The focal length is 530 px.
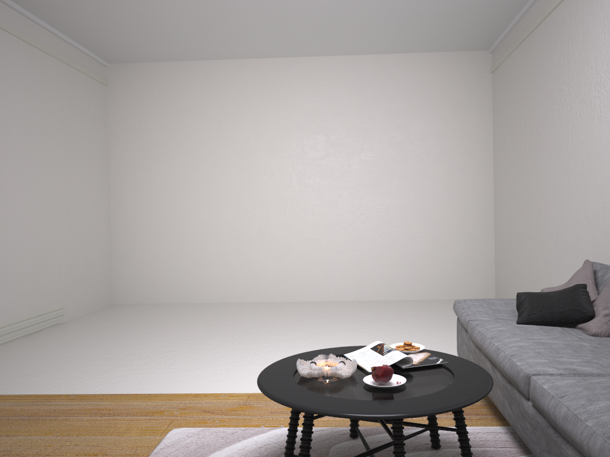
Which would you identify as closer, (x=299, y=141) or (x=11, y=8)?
(x=11, y=8)

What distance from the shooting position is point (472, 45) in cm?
659

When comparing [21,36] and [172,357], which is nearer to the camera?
[172,357]

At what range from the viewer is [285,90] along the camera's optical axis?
693cm

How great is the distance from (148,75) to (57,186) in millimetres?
2065

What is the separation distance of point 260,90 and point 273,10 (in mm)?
1672

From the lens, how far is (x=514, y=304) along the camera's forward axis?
3480mm

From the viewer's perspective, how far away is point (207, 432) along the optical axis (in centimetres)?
267

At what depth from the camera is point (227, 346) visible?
458 centimetres

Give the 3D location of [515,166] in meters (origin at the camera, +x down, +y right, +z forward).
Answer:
(-0.70, 2.12, 5.92)

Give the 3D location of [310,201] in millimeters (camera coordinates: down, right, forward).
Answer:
(-364, -211, 6940)

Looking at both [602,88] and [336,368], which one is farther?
[602,88]

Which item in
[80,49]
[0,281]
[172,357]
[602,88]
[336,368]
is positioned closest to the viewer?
[336,368]

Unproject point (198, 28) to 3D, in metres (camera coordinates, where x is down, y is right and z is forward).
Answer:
(-2.21, -1.41, 5.82)

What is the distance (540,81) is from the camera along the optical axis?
5.10 metres

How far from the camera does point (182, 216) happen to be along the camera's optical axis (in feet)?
23.0

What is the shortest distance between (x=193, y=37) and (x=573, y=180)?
437 centimetres

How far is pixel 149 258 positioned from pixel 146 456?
491 cm

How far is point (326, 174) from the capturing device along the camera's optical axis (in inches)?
273

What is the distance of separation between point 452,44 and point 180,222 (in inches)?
164

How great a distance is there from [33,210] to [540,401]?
5.12m

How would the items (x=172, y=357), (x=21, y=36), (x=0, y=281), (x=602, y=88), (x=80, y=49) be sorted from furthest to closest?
(x=80, y=49)
(x=21, y=36)
(x=0, y=281)
(x=172, y=357)
(x=602, y=88)

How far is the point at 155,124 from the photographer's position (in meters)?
7.01
